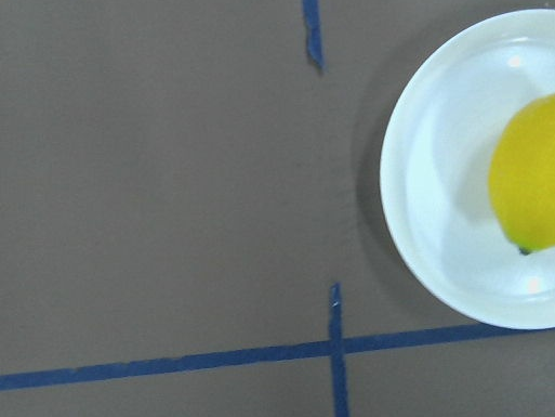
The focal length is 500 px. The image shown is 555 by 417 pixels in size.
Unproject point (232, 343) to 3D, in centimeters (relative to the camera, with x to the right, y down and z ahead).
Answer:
(-2.9, 8.6, 32.1)

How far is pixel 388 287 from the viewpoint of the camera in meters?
0.322

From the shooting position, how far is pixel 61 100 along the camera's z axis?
31.2 cm

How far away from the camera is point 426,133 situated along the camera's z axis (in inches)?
12.27

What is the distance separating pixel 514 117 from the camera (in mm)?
290

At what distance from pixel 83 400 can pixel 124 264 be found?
0.299ft

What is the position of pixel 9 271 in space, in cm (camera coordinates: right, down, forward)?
(-16.9, 4.0, 31.6)

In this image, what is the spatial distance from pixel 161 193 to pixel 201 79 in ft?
0.247

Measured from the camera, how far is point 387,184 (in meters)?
0.300

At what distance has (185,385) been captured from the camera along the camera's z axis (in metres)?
0.322

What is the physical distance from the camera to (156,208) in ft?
1.038

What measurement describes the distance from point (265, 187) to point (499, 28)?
171 millimetres

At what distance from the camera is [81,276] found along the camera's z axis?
31.8 centimetres

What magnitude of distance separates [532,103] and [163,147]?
21.9 centimetres

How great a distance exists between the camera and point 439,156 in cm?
31.4

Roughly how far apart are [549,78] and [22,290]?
0.357m

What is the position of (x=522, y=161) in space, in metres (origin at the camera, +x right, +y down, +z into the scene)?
(0.132, -0.025, 0.272)

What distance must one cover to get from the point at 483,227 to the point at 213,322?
7.09 inches
